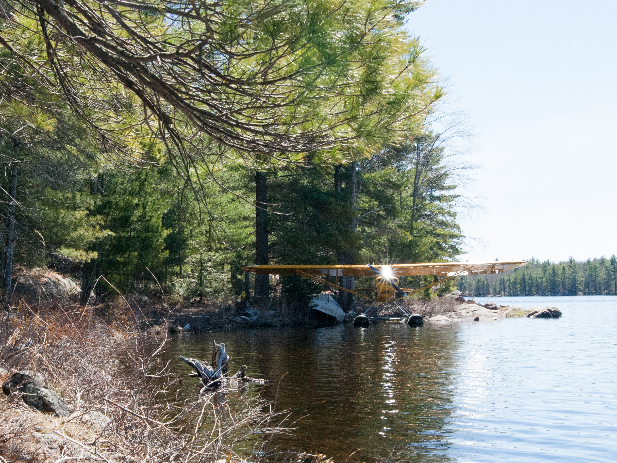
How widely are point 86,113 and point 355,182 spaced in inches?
1001

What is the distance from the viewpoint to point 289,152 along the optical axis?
4.71m

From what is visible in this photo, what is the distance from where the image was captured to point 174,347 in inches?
619

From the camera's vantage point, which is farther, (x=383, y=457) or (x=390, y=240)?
(x=390, y=240)

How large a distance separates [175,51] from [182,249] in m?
21.3

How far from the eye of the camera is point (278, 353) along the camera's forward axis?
50.7ft

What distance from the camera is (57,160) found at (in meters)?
13.9

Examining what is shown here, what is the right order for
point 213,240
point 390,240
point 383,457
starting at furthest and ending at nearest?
point 390,240 → point 213,240 → point 383,457

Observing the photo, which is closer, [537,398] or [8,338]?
[8,338]

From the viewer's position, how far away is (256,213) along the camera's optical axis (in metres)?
27.8

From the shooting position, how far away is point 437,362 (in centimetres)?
1412

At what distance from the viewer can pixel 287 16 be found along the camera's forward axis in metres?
3.45

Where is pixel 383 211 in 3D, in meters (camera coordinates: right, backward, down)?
(4.18, -32.15, -1.10)

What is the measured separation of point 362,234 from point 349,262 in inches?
93.4

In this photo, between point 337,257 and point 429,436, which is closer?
point 429,436

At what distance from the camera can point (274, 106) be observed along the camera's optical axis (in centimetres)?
409

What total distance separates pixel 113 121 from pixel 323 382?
23.7 feet

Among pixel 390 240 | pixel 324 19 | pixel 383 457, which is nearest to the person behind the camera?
pixel 324 19

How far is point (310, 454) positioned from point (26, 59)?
4190mm

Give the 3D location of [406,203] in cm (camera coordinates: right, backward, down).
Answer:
(679, -3993, -193)

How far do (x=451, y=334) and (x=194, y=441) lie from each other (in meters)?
18.8

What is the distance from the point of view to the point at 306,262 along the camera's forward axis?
27.5 metres

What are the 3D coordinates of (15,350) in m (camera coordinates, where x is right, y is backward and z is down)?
(-3.67, -7.10, 1.49)
